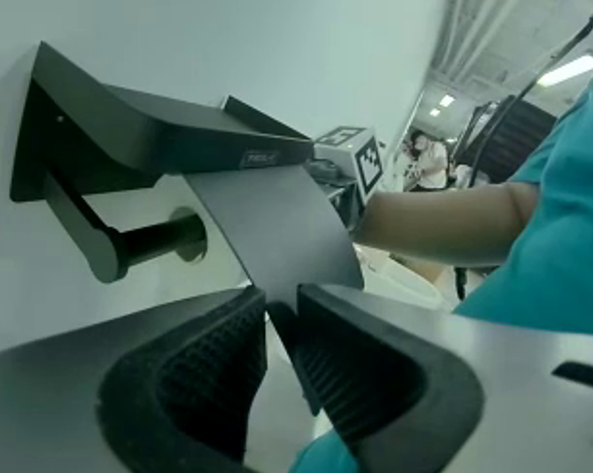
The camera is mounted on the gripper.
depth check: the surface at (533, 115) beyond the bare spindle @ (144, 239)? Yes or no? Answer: yes
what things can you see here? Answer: there's a dark wall-mounted holder with a rod, a grey flap, dark gripper fingers, a cube with black and white markers, a person in teal, someone in the background and some ceiling lights.
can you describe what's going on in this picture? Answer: a gripper with dark ridged fingers is up close to a flat grey flap under a dark wall-mounted holder with a rod sticking out. someone in teal is reaching in from the right, near a white cube with black square markers on it. behind them is a bright room with ceiling lights and another person in the background.
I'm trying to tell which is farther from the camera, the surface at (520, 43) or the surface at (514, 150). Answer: surface at (514, 150)
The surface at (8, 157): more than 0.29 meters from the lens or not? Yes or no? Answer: no
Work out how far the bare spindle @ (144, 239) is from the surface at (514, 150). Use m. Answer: 4.66
